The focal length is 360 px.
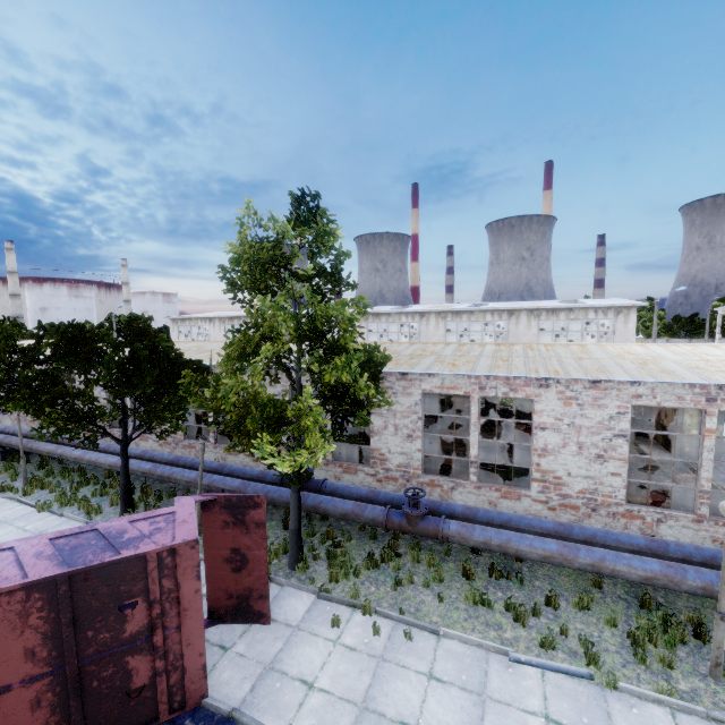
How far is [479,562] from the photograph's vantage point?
33.6ft

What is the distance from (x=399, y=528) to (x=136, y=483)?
480 inches

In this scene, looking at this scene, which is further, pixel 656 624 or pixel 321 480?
pixel 321 480

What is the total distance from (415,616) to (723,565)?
605 centimetres

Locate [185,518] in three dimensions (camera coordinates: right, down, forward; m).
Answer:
(-3.33, 2.93, 6.81)

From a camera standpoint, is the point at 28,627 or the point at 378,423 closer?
the point at 28,627

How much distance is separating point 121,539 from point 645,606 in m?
11.3

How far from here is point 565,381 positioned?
11.3 meters

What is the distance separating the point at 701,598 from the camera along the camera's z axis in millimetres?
8805

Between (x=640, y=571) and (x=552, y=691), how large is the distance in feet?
11.3

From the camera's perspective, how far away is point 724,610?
21.9 feet

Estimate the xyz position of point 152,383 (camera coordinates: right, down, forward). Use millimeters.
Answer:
(-7101, 708, 12250)

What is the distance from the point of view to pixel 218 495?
25.7 ft

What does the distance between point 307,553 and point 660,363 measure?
13.0 meters

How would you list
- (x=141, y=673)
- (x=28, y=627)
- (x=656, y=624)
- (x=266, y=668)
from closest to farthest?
(x=28, y=627), (x=141, y=673), (x=266, y=668), (x=656, y=624)

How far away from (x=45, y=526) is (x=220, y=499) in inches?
371

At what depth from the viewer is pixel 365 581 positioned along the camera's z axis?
9539 mm

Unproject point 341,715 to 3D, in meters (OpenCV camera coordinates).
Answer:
(-0.36, 6.11, 6.28)

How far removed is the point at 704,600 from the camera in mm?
8734

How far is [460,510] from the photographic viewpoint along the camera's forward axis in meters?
10.7

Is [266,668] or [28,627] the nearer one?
[28,627]

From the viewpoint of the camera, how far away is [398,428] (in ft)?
44.7

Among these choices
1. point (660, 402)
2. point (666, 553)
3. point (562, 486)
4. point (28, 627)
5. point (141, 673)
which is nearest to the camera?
point (28, 627)
